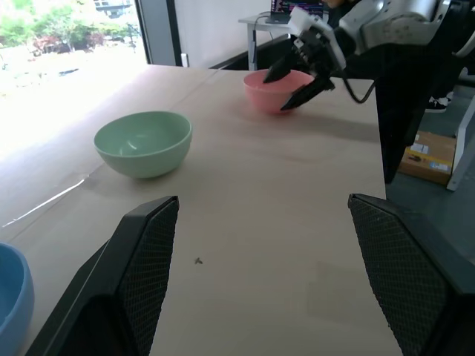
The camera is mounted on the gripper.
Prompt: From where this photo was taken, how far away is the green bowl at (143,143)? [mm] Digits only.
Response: 434

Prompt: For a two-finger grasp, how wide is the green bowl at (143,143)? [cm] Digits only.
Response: 12.5

